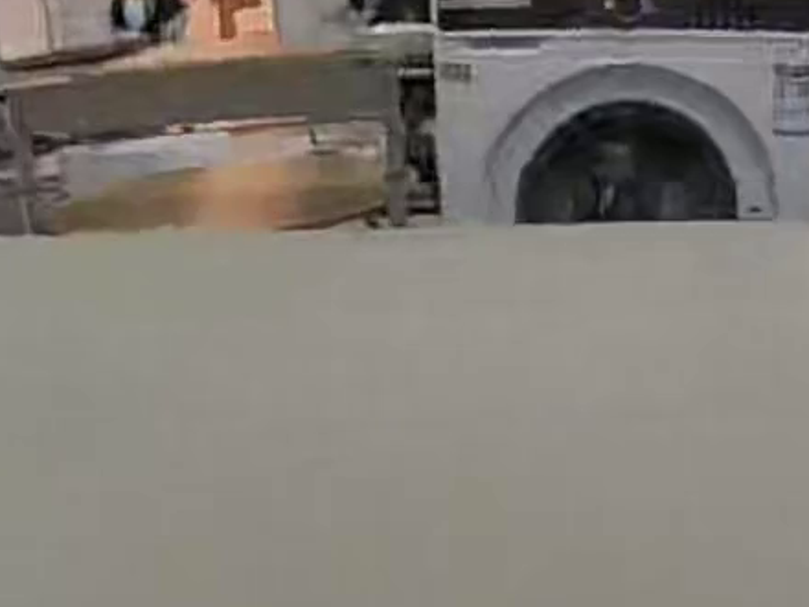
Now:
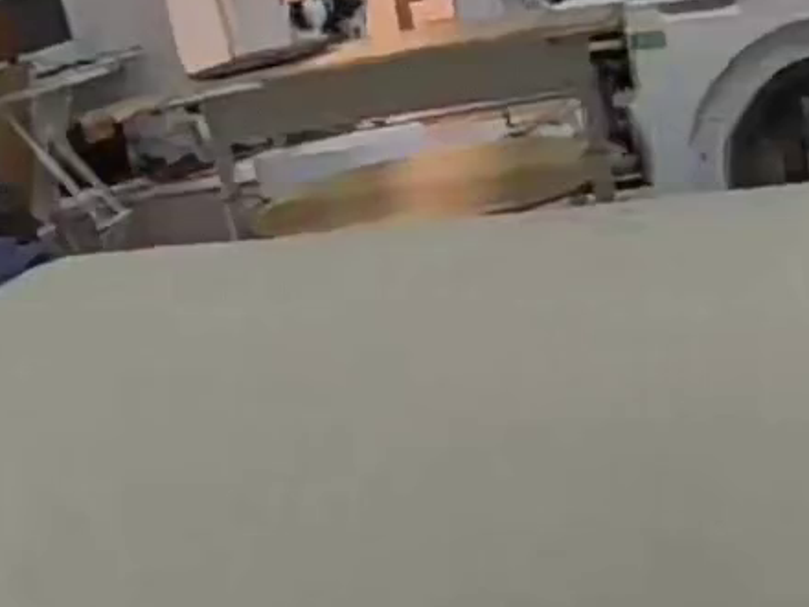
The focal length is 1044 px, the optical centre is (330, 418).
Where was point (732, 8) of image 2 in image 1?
[539, 48]
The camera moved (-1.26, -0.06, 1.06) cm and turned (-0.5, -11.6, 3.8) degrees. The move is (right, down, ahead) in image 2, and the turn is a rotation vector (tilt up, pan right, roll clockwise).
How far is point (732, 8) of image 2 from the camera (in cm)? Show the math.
Same point in image 1: (539, 48)
Lens distortion: too large to triangulate
Depth ≈ 136.2 cm
